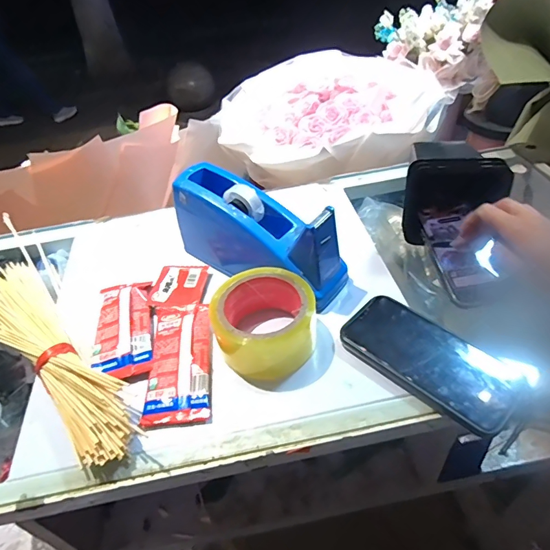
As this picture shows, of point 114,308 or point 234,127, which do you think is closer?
point 114,308

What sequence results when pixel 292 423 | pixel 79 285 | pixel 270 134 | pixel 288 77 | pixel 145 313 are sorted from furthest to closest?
pixel 288 77 > pixel 270 134 > pixel 79 285 > pixel 145 313 > pixel 292 423

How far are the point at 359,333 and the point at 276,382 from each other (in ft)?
0.311

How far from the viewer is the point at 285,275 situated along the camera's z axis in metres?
0.430

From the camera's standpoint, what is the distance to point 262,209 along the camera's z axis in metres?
0.467

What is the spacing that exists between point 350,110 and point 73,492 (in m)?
0.792

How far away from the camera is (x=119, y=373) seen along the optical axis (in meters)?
0.416

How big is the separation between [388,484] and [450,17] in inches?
53.92

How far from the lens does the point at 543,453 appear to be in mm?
491

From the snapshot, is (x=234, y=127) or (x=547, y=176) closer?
(x=547, y=176)

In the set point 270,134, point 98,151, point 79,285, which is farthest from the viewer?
point 270,134

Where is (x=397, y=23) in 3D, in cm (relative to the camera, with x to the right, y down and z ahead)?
(37.3, -76.4, 128.0)

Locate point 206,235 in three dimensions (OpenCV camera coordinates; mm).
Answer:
(-87, -50, 534)

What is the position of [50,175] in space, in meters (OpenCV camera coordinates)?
(-0.404, -0.179, 0.759)

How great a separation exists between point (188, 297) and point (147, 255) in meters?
0.110

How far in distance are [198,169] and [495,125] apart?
1100 millimetres

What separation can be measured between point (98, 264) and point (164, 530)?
0.328 m

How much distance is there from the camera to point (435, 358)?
0.389m

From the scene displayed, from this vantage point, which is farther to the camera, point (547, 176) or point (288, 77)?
point (288, 77)

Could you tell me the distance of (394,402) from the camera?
0.373 meters

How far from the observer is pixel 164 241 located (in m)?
0.572

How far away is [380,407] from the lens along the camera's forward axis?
372 mm

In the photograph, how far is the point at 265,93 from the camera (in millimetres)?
1029
